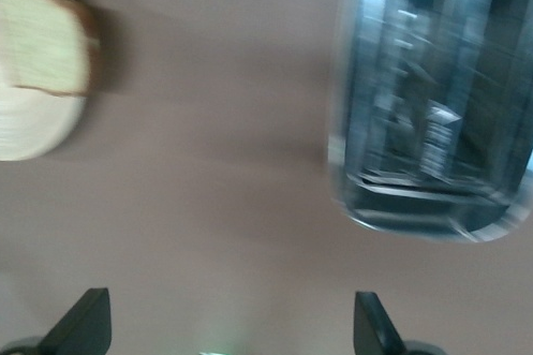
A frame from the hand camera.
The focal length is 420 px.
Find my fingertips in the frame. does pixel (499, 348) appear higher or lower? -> lower
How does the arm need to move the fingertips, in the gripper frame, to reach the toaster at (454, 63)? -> 5.7 inches right, 4.1 inches up and 5.3 inches forward
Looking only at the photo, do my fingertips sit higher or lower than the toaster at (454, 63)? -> lower
